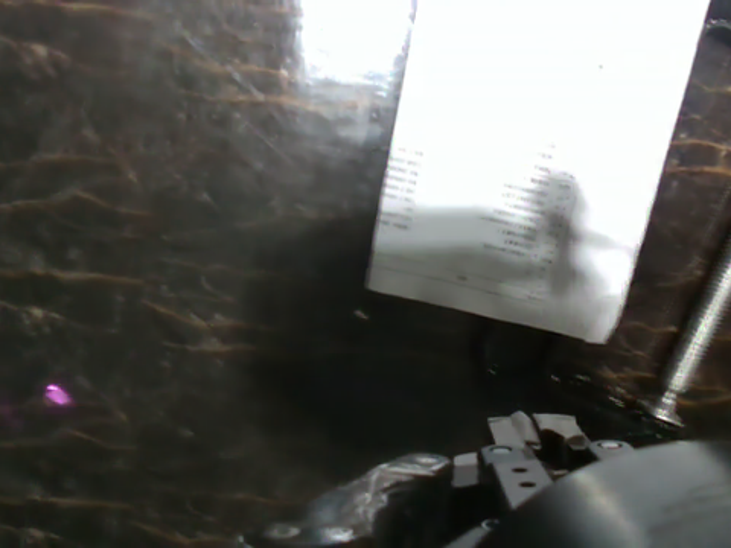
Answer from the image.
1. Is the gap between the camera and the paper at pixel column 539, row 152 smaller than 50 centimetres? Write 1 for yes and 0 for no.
1
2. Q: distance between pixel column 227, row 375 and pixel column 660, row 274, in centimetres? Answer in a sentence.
My estimate is 27.4 centimetres.
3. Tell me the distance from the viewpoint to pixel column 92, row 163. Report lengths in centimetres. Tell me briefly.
40.0 centimetres from the camera.
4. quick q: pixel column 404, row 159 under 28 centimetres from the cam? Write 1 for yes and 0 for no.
0
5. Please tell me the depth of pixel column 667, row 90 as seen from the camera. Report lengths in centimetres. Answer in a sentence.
It's 37.4 centimetres away.
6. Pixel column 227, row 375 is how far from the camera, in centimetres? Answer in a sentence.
The camera is 43.0 centimetres from pixel column 227, row 375.
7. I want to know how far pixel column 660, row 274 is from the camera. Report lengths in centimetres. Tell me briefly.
Roughly 41.5 centimetres.
